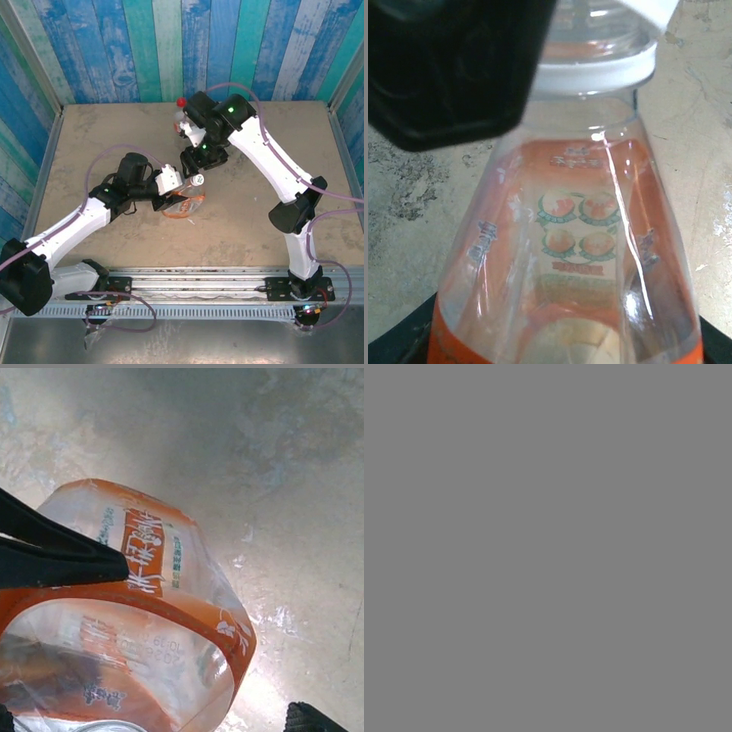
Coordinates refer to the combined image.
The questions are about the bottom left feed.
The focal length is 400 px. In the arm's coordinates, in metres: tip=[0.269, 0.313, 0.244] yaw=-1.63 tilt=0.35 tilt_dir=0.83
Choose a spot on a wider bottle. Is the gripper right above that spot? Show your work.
Wider bottle: at (123, 621)
Spot straight below the gripper: (187, 649)
Offset right in the picture ≈ -0.021 m
Offset up in the picture ≈ 0.011 m
Picture right, in the arm's axes = (cos(yaw), sin(yaw)) = (cos(-1.63), sin(-1.63)) = (-0.059, -0.998)
Picture up, in the arm's axes = (-sin(yaw), cos(yaw)) = (0.998, -0.059)
Move = offset right * picture right + offset up * picture up = -0.021 * (-0.059, -0.998) + 0.011 * (0.998, -0.059) = (0.012, 0.020) m
Target = tip + move = (0.269, 0.313) + (0.012, 0.020) = (0.281, 0.333) m
Length of the move = sqrt(0.012^2 + 0.020^2) = 0.023 m
Lined up (within 0.02 m)? 0.023 >= 0.02, so no
